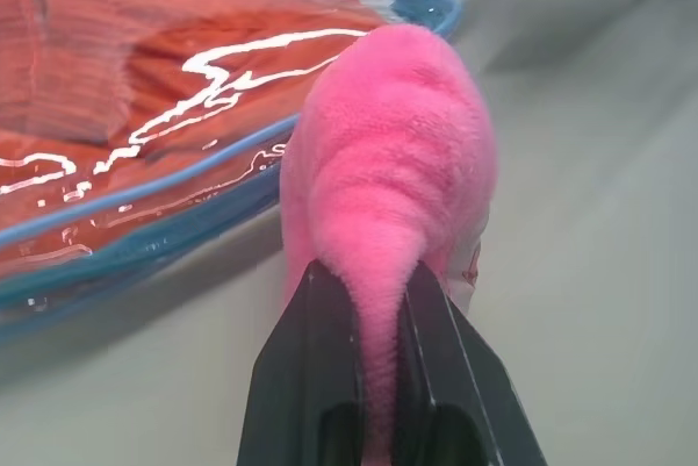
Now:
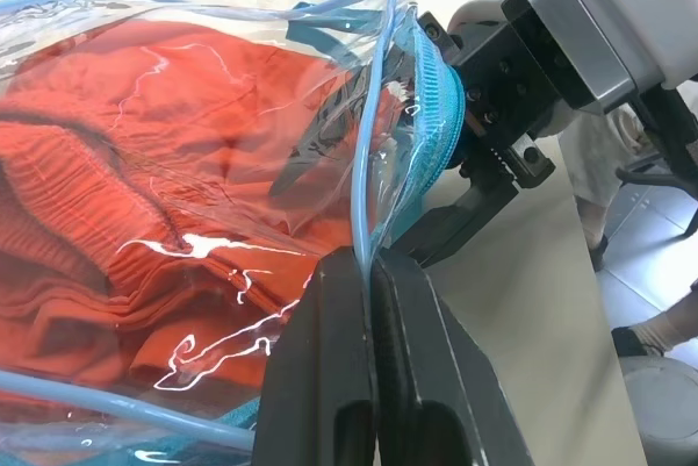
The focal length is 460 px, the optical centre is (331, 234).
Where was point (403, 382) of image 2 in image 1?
on the gripper
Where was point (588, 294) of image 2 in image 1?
out of view
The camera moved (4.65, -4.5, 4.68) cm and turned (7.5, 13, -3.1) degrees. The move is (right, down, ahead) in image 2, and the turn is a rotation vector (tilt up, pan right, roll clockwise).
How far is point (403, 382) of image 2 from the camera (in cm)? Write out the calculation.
In image 1: it moves with the camera, so can't triangulate
Depth by eye ≈ 6.0 cm
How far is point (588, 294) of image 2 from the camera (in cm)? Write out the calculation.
In image 1: out of view, so can't triangulate
Depth by eye ≈ 21.4 cm
